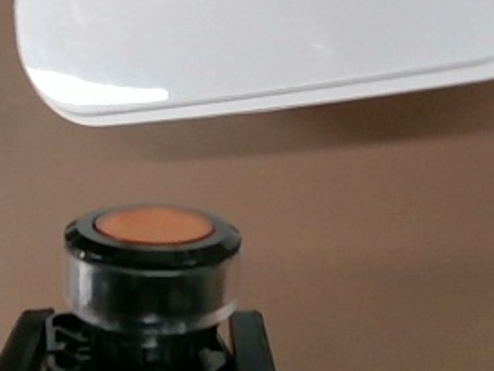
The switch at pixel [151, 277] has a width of 0.032 m.
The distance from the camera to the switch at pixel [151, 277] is 0.128 m.
